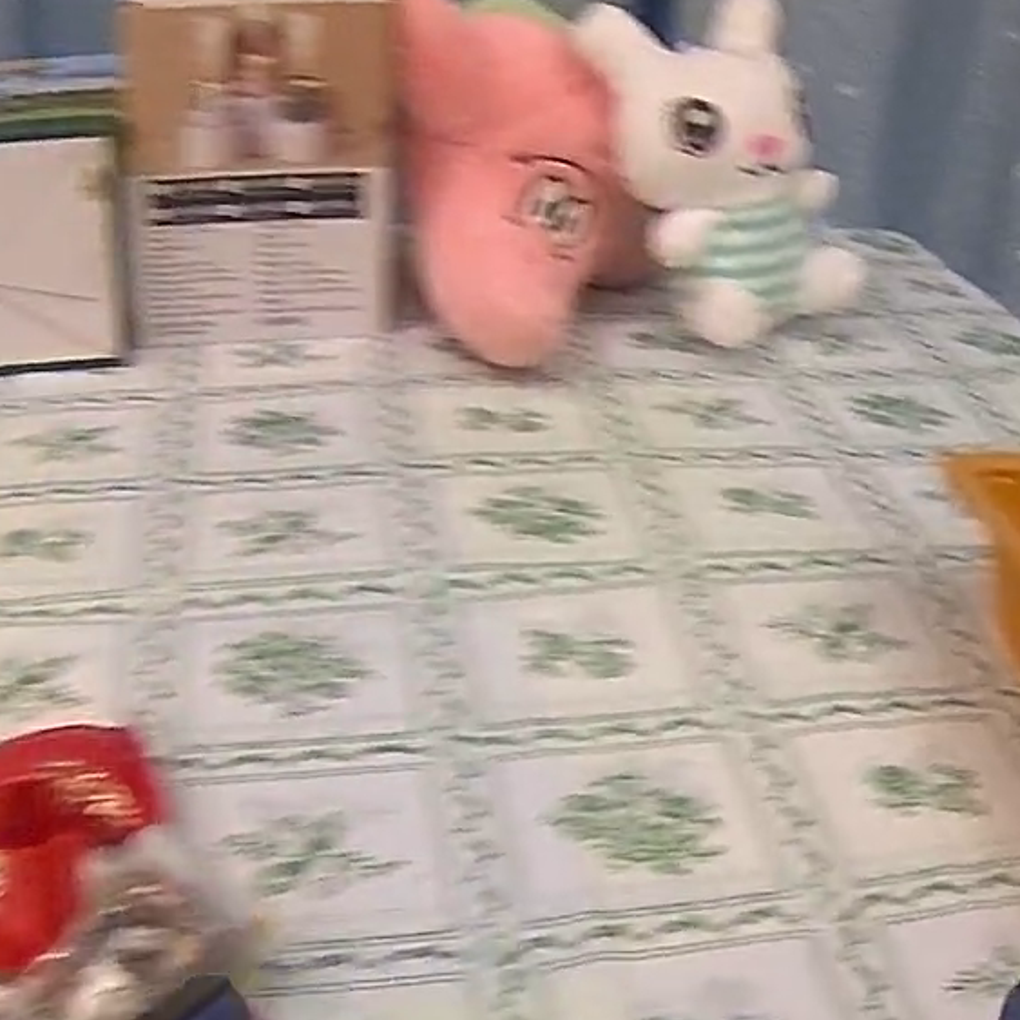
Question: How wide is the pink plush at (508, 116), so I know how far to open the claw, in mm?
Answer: 110 millimeters.

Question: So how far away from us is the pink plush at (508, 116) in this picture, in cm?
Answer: 65.8 centimeters.

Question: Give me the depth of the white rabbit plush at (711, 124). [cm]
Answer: 64.4 centimeters.

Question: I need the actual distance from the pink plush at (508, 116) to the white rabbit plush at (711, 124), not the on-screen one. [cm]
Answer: 10.5 centimeters.

